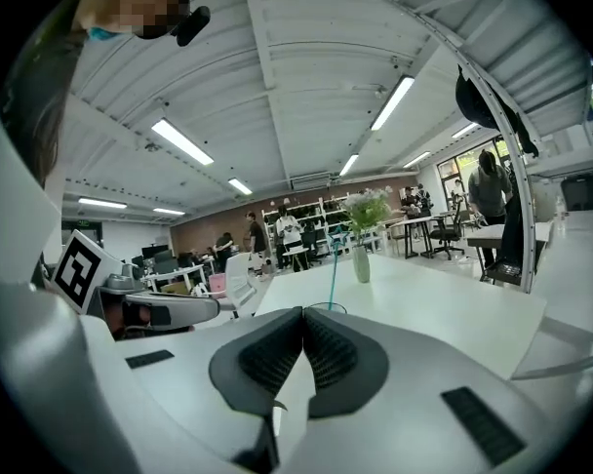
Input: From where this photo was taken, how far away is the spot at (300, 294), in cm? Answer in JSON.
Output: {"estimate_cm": 58.0}
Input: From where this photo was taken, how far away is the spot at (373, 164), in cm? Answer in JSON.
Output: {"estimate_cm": 494.5}
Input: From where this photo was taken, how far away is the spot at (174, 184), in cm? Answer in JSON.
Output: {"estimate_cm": 342.3}
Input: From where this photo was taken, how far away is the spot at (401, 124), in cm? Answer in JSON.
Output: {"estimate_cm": 269.7}
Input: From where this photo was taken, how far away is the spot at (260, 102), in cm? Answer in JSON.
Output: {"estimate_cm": 182.6}
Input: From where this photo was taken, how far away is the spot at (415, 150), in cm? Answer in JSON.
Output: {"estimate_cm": 363.9}
